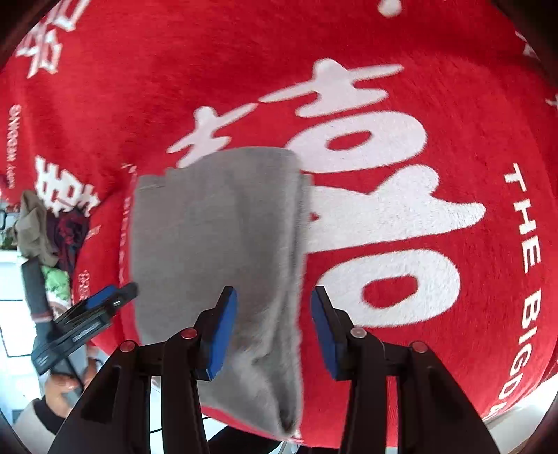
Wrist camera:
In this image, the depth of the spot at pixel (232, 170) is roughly 18.6 centimetres.
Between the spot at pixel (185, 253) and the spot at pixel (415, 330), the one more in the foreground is the spot at pixel (415, 330).
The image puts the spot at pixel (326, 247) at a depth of 17.7 centimetres.
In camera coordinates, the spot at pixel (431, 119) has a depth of 14.6 centimetres.
